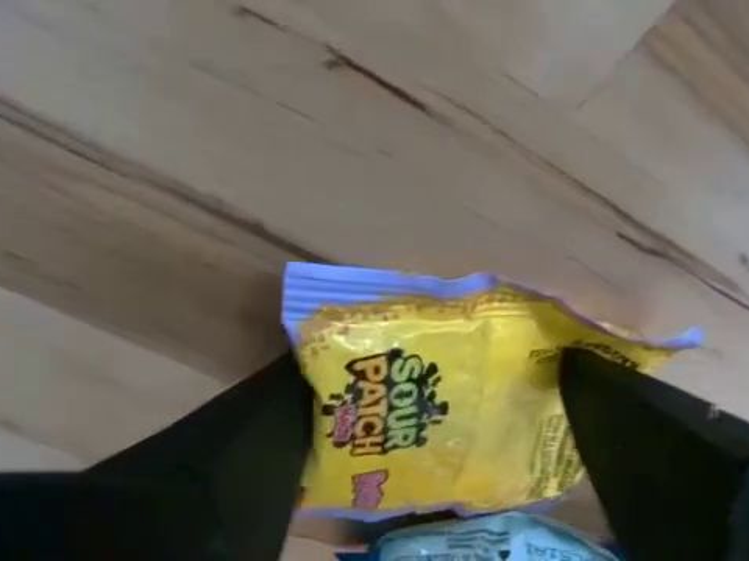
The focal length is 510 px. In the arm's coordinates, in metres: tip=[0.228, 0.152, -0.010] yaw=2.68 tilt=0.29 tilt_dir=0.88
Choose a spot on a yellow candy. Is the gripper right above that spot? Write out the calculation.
Yellow candy: at (434, 388)
Where the gripper would land: (447, 366)
Offset right in the image ≈ -0.003 m
Offset up in the image ≈ 0.006 m (measured in the arm's xy plane; from this camera angle, the point appears below the landing spot)
Image right, in the arm's axes = (cos(yaw), sin(yaw)) = (cos(2.68), sin(2.68)) = (-0.895, 0.445)
Image up, in the arm's axes = (-sin(yaw), cos(yaw)) = (-0.445, -0.895)
Move = offset right × image right + offset up × image up = -0.003 × (-0.895, 0.445) + 0.006 × (-0.445, -0.895) = (0.000, -0.007) m
New position = tip + move = (0.228, 0.152) + (0.000, -0.007) = (0.228, 0.145) m
Length of the move = √(0.000² + (-0.007)²) = 0.007 m
Lined up (within 0.02 m)? 0.007 < 0.02, so yes
